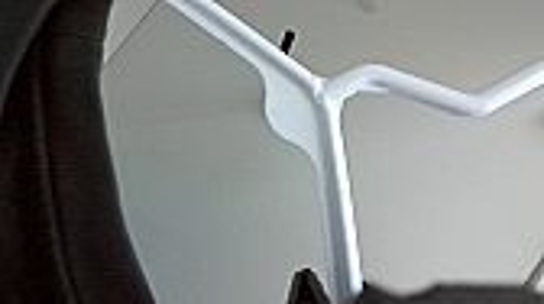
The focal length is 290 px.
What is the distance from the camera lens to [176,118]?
288 millimetres

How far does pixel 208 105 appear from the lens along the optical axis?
28.1cm

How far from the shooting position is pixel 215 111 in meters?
0.28

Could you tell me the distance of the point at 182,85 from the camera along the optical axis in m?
0.29
